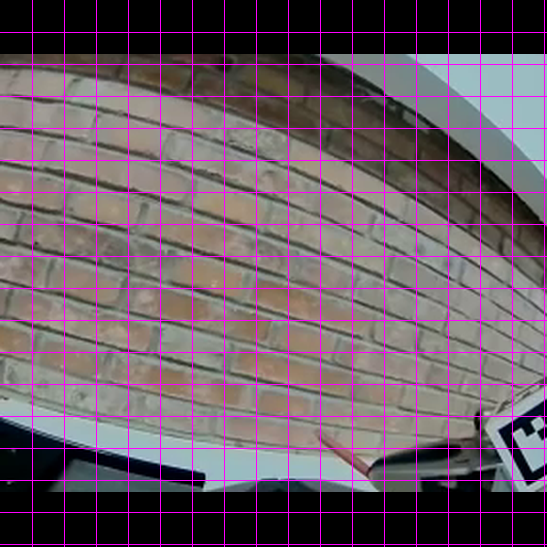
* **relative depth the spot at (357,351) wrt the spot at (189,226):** 6.8 cm
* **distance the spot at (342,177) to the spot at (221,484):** 52.4 cm
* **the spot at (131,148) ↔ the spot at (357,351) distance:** 50.3 cm
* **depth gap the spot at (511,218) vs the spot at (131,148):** 20.4 cm
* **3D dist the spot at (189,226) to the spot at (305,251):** 18.8 cm
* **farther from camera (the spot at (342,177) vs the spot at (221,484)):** the spot at (342,177)
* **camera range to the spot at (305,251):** 48.1 cm
